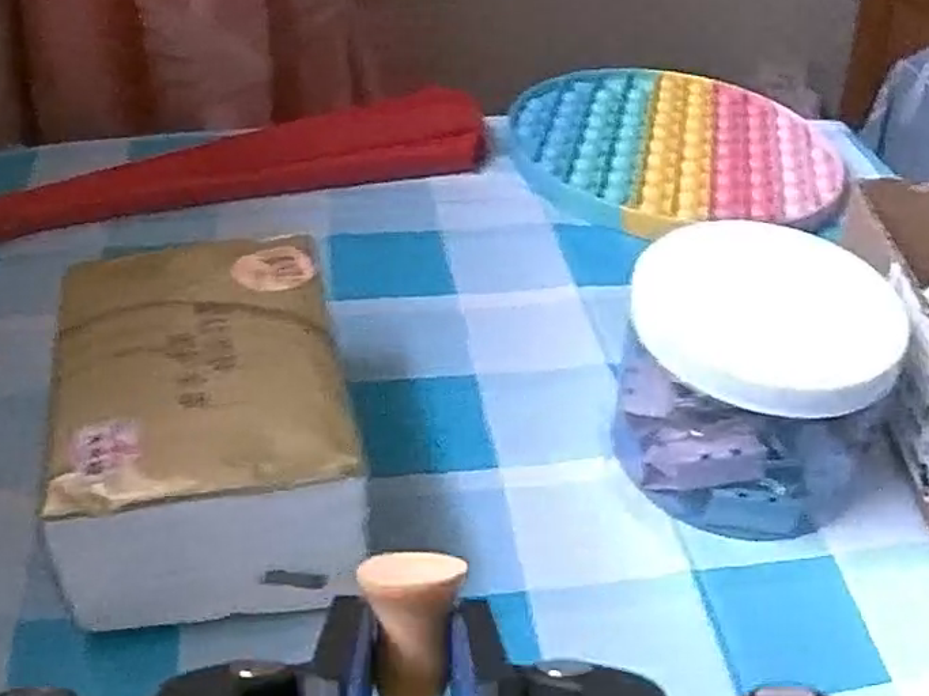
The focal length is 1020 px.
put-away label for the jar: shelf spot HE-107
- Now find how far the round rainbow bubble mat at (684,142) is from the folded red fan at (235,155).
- Close to 25.4 cm.
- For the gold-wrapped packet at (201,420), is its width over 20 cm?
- no
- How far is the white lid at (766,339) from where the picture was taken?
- The depth is 31.5 cm.
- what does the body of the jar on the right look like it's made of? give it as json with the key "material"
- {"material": "clear plastic"}
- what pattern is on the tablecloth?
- blue and white checks
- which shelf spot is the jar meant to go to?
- the jar goes to shelf spot HE-107.
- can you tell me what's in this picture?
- a table with a cloth on it holds a thick book-like block with a gold-brown cover, a long red folded item, a colorful bubble popper and a jar of small things, with a gripper holding a tan flared piece at the front.
